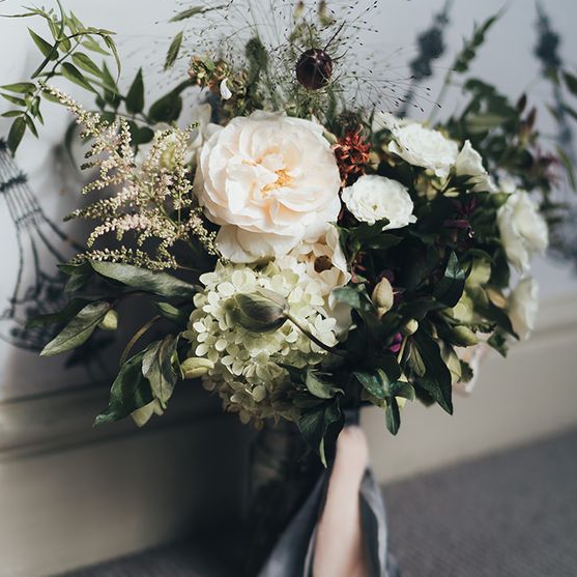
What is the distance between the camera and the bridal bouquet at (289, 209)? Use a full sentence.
From the lens, the bridal bouquet at (289, 209) is about 75.7 cm away.
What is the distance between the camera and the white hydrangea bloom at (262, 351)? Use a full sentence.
From the lens, the white hydrangea bloom at (262, 351) is about 75.1 cm away.
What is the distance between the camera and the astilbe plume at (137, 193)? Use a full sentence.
From the lens, the astilbe plume at (137, 193) is about 76.7 cm away.
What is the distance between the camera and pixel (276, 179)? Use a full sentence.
From the lens, pixel (276, 179) is about 75.8 cm away.
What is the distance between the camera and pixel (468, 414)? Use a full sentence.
From the lens, pixel (468, 414) is about 110.1 cm away.
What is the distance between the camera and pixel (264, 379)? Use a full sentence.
From the lens, pixel (264, 379) is about 76.3 cm away.
